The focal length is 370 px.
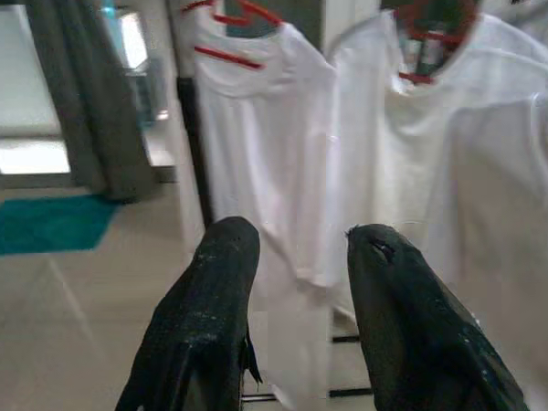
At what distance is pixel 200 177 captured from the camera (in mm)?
574

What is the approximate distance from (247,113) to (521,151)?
1.115 ft

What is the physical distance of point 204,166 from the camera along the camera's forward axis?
56.6 cm

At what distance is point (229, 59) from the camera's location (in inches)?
18.95

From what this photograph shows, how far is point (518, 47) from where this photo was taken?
1.399ft

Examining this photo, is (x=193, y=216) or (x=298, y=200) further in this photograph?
(x=193, y=216)

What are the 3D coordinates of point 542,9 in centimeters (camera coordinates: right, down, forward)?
(37.8, -27.5, 52.9)

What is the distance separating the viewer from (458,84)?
1.559ft

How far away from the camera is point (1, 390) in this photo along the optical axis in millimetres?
870

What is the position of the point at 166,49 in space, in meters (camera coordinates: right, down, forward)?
(-0.139, -0.202, 0.482)

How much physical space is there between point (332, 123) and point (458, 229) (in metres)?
0.265

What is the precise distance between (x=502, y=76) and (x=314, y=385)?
60.5 centimetres

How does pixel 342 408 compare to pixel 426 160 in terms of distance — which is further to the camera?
pixel 342 408

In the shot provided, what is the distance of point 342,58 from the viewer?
0.549 meters

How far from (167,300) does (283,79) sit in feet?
1.292

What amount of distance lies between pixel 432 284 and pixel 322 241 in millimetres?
385

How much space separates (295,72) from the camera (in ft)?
1.356

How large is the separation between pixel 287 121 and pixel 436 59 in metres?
0.215

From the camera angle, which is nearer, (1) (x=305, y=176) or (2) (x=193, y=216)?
(1) (x=305, y=176)

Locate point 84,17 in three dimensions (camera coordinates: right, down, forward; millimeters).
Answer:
(-536, -532, 1052)

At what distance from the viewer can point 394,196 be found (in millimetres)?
596
